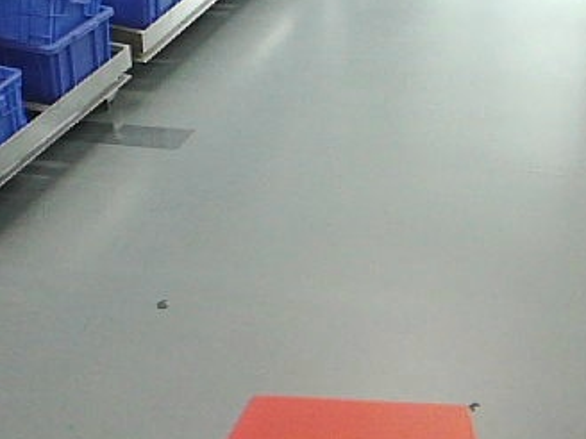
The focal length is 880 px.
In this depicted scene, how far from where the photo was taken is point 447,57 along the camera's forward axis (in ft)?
9.749

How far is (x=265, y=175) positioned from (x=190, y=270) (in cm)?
46.1

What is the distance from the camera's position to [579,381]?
157.5cm

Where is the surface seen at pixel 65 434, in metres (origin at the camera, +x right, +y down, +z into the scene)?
(-0.406, 0.386, 1.589)

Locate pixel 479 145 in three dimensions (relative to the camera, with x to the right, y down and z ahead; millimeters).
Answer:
(513, -204, 2417)

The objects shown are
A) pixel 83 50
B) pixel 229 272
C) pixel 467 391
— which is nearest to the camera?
pixel 467 391

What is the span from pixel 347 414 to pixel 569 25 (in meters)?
3.212

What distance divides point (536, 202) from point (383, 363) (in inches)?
27.38

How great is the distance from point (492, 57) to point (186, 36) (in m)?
1.163

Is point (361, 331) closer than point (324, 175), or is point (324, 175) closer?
point (361, 331)

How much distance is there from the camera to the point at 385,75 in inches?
114.48

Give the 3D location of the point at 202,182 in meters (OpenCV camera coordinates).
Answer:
(-0.240, -0.097, 2.397)

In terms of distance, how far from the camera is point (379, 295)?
187.4 cm

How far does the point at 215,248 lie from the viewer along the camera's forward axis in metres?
2.102

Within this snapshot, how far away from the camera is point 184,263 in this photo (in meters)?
2.060

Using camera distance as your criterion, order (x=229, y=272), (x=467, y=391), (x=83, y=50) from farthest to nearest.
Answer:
1. (x=83, y=50)
2. (x=229, y=272)
3. (x=467, y=391)

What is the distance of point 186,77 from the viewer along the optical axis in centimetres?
305.0

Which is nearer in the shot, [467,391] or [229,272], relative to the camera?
[467,391]

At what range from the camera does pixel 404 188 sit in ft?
7.416

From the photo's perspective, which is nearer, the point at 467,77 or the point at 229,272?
the point at 229,272

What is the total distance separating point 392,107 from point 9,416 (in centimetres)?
150.1

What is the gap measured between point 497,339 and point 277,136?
3.637 ft

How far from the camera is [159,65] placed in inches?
124.93
